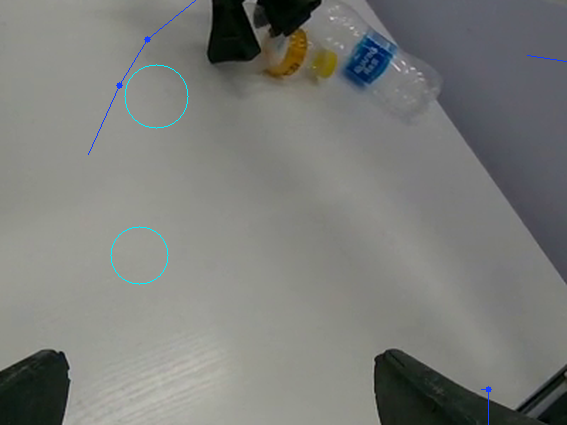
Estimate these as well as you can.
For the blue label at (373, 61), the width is 4.9 cm.
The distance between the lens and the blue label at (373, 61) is 70.5 cm.
